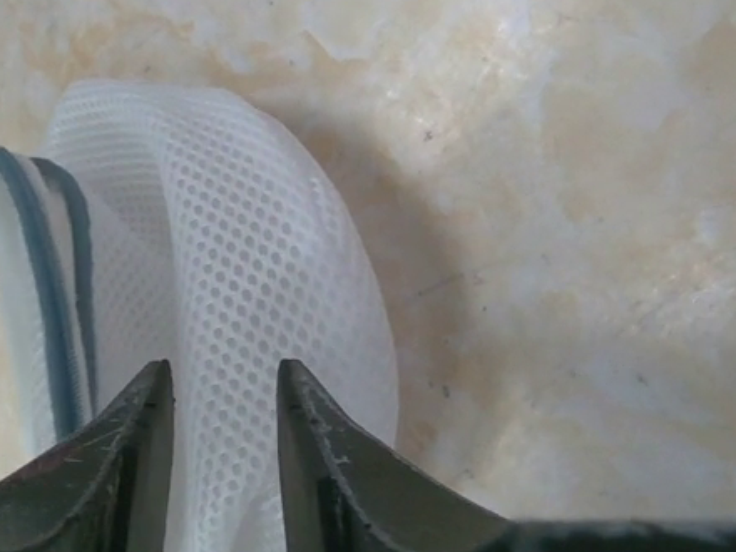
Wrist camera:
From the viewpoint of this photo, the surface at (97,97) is 22 centimeters away.
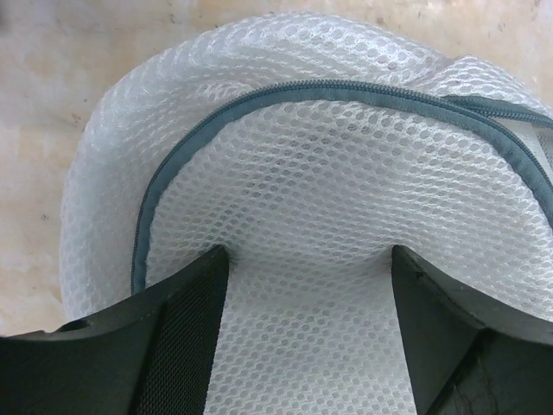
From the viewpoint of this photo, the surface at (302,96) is 11 centimeters away.
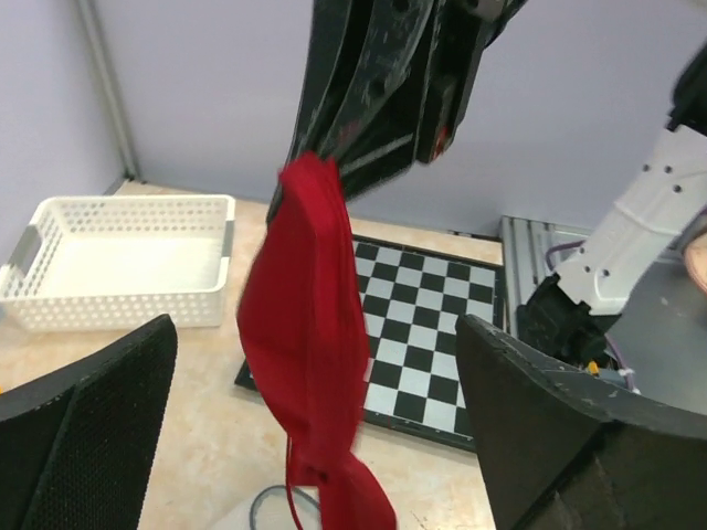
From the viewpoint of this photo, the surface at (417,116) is 22 centimeters away.
